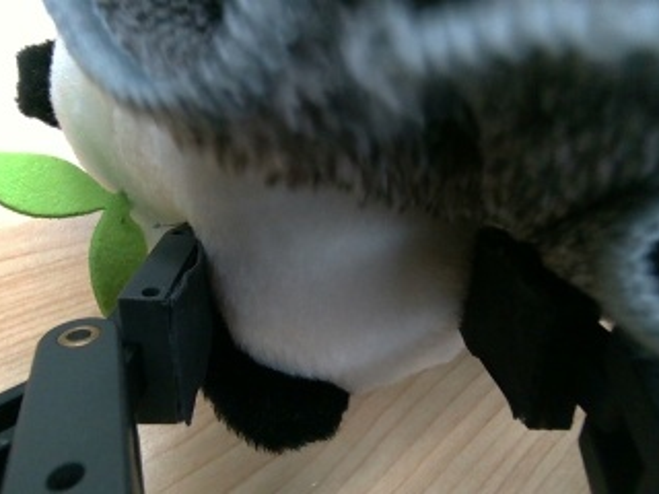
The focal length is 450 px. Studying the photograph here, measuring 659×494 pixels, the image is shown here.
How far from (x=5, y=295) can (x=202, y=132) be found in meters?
0.107

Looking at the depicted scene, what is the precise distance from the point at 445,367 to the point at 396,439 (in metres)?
0.037

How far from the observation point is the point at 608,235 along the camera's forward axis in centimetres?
7.1

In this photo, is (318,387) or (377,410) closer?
(318,387)

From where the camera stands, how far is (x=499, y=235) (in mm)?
83

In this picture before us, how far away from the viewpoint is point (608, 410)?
0.066 meters

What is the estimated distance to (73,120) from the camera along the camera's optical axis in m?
0.104

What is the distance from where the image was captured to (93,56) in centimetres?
7.8

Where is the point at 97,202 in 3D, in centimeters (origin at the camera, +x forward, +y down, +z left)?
(13.1, -1.4, 7.1)

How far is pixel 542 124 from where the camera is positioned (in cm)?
6.6

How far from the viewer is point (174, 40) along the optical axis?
0.076m

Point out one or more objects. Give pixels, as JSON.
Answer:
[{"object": "cloth", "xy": [429, 93]}]

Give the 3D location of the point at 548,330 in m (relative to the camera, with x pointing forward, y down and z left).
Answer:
(0.067, 0.012, -0.031)

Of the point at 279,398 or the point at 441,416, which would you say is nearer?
the point at 279,398

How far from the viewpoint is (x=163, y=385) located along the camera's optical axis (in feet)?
0.238

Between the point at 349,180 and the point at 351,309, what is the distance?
0.100 ft

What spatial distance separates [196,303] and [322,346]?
0.026 metres

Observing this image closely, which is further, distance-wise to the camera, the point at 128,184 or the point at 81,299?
the point at 81,299
